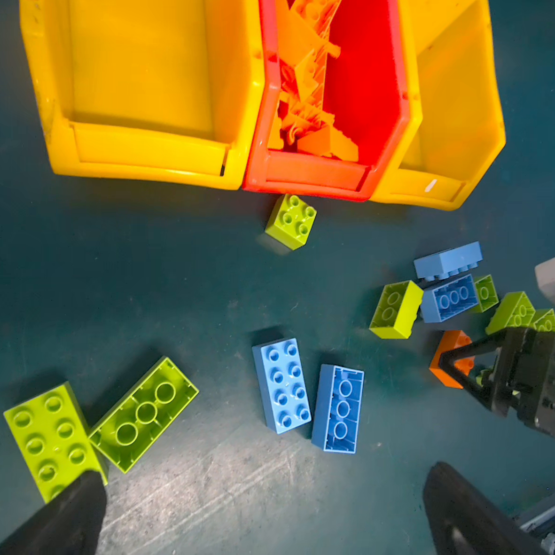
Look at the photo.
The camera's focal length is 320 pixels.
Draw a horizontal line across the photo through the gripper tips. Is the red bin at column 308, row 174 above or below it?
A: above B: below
A
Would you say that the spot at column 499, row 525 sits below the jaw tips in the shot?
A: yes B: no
A
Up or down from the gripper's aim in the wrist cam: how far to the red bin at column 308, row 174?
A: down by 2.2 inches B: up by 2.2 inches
B
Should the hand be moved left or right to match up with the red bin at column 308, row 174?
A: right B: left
A
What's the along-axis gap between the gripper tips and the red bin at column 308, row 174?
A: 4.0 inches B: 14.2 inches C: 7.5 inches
C
